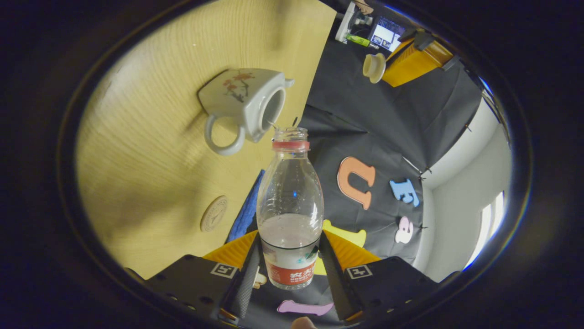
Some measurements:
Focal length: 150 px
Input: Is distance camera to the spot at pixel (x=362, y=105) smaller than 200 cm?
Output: yes
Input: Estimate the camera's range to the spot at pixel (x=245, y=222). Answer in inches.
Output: 24.1
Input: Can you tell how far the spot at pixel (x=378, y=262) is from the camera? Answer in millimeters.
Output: 66
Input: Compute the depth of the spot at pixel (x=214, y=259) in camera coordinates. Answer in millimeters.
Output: 77
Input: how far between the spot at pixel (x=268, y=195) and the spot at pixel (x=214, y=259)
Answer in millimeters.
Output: 77
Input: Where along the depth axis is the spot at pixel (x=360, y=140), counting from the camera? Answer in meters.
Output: 1.065
